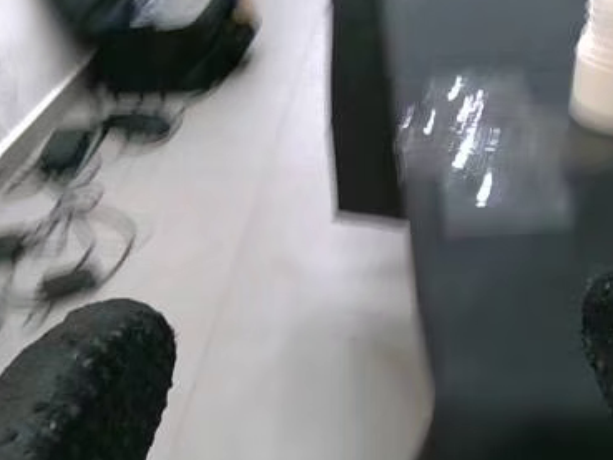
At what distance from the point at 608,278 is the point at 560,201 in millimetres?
250

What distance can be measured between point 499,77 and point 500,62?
0.070ft

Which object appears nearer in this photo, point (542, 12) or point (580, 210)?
point (580, 210)

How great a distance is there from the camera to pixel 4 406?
69 millimetres

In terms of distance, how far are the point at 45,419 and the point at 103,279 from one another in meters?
1.268

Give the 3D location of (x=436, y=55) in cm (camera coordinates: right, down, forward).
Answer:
(8.9, -11.9, 45.9)

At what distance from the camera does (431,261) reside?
0.308 m

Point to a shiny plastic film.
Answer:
(479,145)

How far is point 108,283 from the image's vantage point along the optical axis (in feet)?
4.174

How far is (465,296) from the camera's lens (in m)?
0.287

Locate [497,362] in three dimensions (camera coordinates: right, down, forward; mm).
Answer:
(74, 51, 254)

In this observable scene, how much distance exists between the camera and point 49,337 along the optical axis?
0.083 meters

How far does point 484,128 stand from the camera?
38.3 cm

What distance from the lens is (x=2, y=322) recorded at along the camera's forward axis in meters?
1.210

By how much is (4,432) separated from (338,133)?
3.443 feet

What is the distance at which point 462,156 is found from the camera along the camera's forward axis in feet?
1.197
